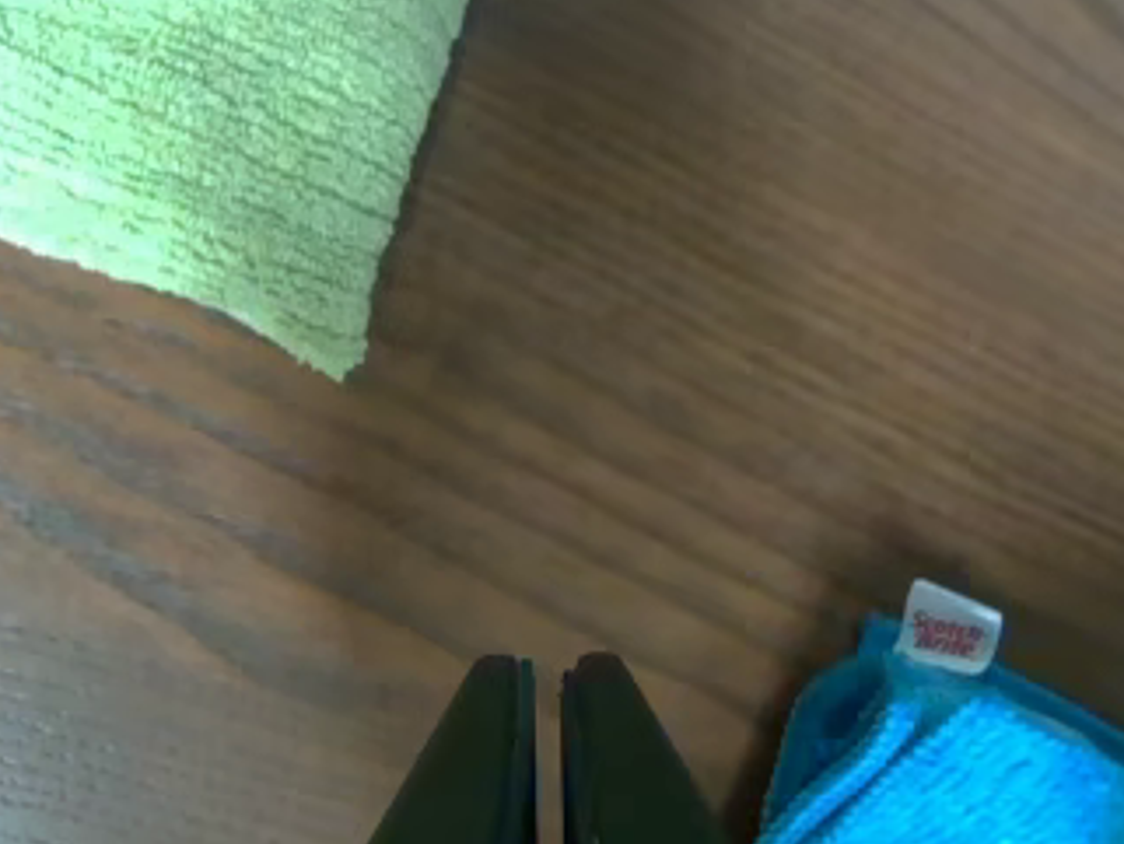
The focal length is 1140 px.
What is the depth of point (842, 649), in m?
0.253
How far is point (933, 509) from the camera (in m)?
0.267
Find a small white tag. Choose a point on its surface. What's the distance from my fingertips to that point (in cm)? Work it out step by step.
Where the fingertips would meet: pixel (519, 708), depth ≈ 9.5 cm
Small white tag: pixel (954, 632), depth ≈ 24.3 cm
Forward = object depth - fingertip depth = 24.3 - 9.5 = 14.8 cm
Right of the fingertips ≈ 9.2 cm
Down from the fingertips ≈ 3.6 cm
Straight-line distance = √(forward² + right² + down²) = √(14.8² + 9.2² + 3.6²) = 17.8 cm
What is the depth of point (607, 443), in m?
0.242
